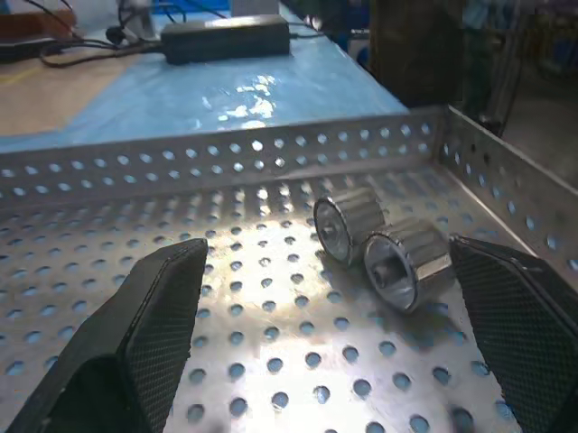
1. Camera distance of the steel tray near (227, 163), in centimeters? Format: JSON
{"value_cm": 23.7}
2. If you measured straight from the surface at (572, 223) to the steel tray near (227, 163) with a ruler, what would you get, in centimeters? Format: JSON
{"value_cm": 19.0}
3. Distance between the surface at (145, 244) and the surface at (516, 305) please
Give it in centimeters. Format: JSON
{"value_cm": 18.5}
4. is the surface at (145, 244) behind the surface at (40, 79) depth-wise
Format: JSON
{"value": false}
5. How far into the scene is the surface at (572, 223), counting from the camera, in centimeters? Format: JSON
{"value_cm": 15.6}
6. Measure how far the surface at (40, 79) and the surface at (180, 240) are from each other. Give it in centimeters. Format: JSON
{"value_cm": 51.5}
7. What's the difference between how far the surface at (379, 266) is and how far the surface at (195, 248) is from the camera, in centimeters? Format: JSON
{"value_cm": 7.0}
